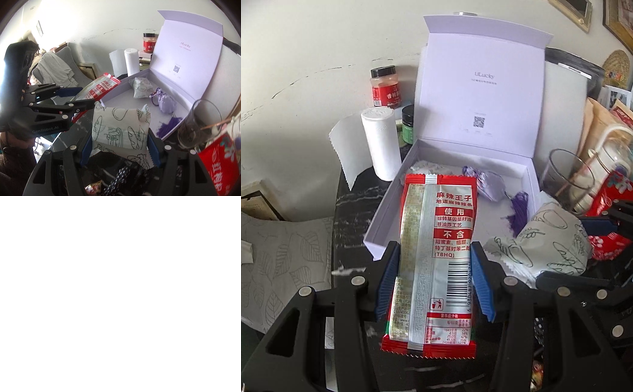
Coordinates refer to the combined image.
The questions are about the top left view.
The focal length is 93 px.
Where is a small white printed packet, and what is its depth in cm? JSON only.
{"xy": [141, 89], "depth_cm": 28.8}
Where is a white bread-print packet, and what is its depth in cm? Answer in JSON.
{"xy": [120, 128], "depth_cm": 10.0}
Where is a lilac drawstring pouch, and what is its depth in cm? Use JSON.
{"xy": [165, 104], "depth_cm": 24.6}
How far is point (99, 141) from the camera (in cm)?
9.5
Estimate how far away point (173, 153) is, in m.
0.062
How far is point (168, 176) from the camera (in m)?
0.041
